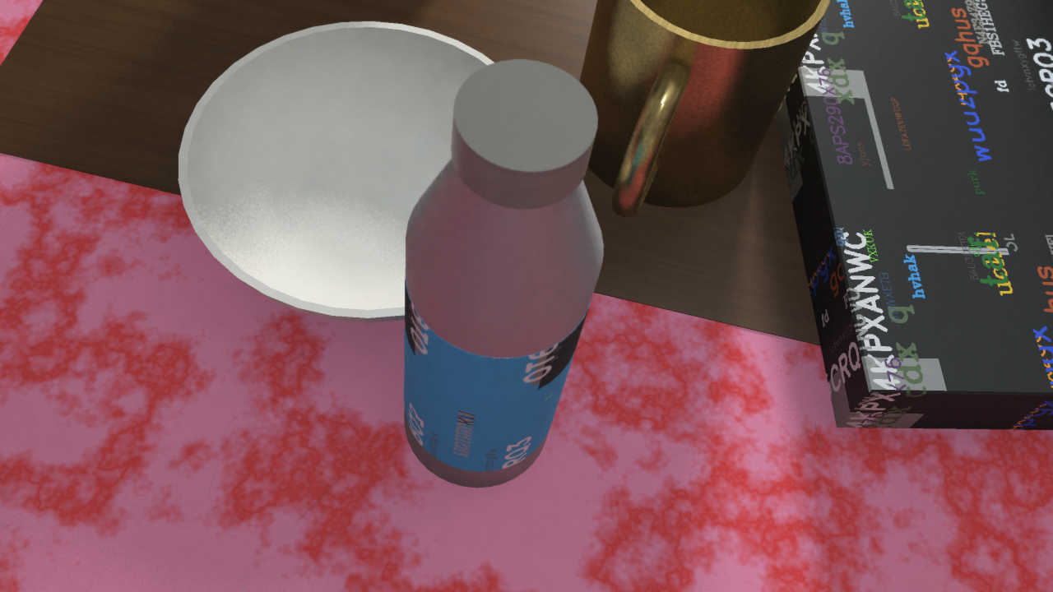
[request] How far does the bowl at (x=323, y=162) lie from the point of view of this shot?
A: 2244 mm
B: 696 mm
C: 388 mm
D: 1250 mm
[reply] C
[request] Is the bottle at (x=499, y=274) nearer than 400 mm to the camera or not?
A: Yes
B: No
[reply] A
[request] Quick one: depth of the mug at (x=707, y=85)?
A: 237 mm
B: 340 mm
C: 116 mm
D: 166 mm
[reply] B
[request] What depth would a depth sensor at the camera report for point (x=675, y=171)?
A: 227 mm
B: 380 mm
C: 636 mm
[reply] B
[request] closer one? point (x=438, y=588) / point (x=322, y=182)
A: point (x=322, y=182)
B: point (x=438, y=588)
[reply] B
[request] I'm trying to tell which is farther from the camera, point (x=748, y=16) or point (x=540, y=549).
A: point (x=540, y=549)
B: point (x=748, y=16)
[reply] B
[request] Could you check if point (x=563, y=402) is closer to the camera than 200 mm?
A: Yes
B: No
[reply] B
[request] At what distance from the camera does point (x=923, y=436) appear?
A: 361 mm
B: 206 mm
C: 635 mm
[reply] A
